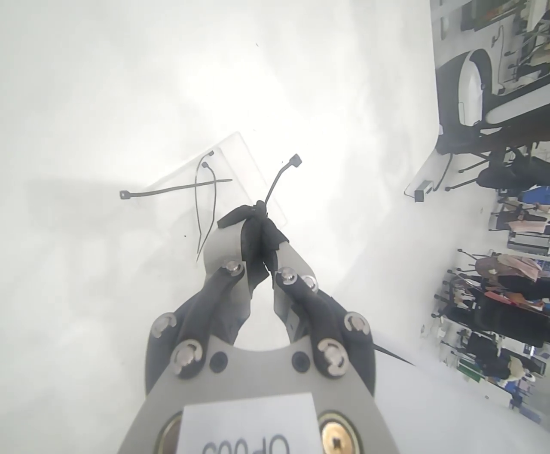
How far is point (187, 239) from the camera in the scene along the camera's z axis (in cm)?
17.8

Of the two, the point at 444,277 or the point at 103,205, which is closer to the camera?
the point at 103,205

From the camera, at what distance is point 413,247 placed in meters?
2.177

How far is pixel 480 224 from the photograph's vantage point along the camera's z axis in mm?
3318

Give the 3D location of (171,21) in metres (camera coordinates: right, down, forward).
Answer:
(-0.073, -0.160, 0.150)

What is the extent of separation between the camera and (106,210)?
144 mm

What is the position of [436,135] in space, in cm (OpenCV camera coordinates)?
(41.0, -21.5, 45.6)

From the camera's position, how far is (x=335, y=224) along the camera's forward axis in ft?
0.976

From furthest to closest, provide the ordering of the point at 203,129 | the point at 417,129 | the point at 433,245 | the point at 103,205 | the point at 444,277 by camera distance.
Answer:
the point at 444,277
the point at 433,245
the point at 417,129
the point at 203,129
the point at 103,205

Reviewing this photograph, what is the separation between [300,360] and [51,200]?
17.8cm

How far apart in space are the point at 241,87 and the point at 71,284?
0.716ft

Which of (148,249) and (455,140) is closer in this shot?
(148,249)

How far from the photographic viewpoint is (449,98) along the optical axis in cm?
159.9

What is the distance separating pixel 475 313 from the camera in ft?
8.344

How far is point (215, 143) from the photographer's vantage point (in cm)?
18.1

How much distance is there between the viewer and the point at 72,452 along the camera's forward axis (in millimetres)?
153

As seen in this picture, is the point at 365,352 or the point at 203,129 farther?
the point at 203,129

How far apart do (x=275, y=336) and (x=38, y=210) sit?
265 millimetres

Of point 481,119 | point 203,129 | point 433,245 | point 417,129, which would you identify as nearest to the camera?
point 203,129

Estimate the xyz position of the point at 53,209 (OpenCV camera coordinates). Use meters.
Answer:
(-0.142, -0.011, 0.129)

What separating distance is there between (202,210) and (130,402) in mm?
183

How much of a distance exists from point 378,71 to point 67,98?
39.0cm

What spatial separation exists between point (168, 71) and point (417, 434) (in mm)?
440
